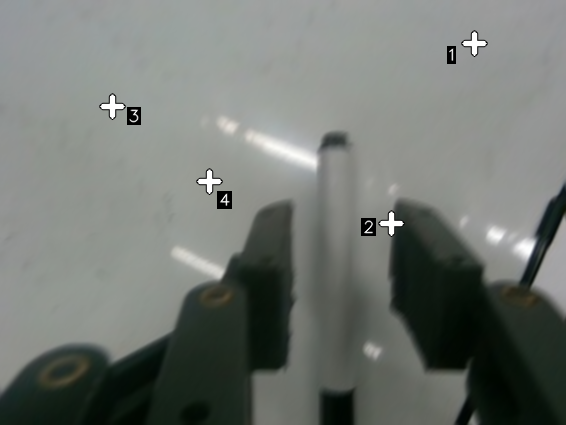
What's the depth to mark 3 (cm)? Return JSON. {"value_cm": 15.2}
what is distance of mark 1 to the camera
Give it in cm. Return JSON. {"value_cm": 11.6}
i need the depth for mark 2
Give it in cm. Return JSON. {"value_cm": 11.7}
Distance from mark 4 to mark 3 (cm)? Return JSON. {"value_cm": 5.2}
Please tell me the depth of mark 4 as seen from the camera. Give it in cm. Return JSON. {"value_cm": 13.7}
